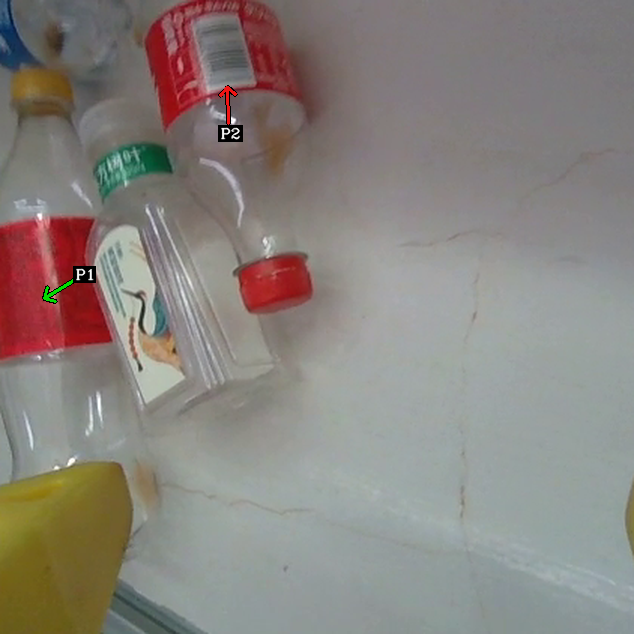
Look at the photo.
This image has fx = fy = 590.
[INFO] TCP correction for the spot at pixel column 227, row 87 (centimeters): left 6.0 and up 3.6
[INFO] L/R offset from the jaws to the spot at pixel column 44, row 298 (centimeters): left 15.5
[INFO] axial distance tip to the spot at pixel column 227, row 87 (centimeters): 17.4
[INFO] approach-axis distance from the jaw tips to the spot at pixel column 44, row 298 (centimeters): 17.1
